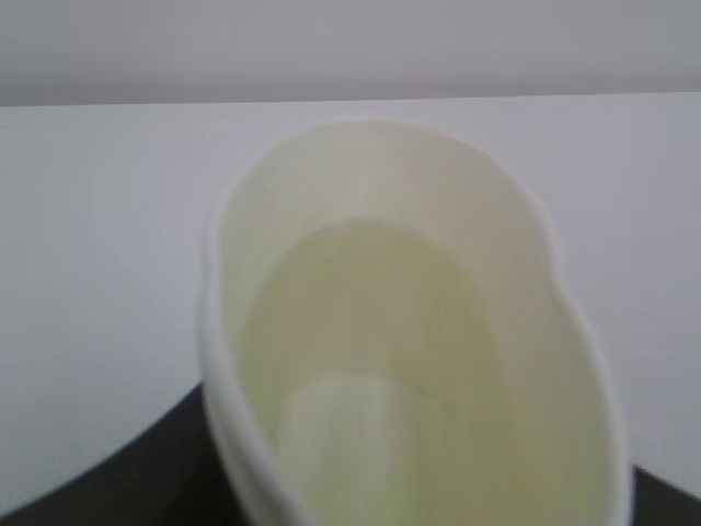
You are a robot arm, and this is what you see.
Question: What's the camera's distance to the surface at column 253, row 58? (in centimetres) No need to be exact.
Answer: about 34 cm

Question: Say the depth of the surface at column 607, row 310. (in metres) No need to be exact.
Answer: about 0.21 m

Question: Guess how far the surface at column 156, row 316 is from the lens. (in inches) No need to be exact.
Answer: about 8 in

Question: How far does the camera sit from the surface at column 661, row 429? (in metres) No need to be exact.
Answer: about 0.17 m

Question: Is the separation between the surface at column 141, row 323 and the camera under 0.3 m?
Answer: yes

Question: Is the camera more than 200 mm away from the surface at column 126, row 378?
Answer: no

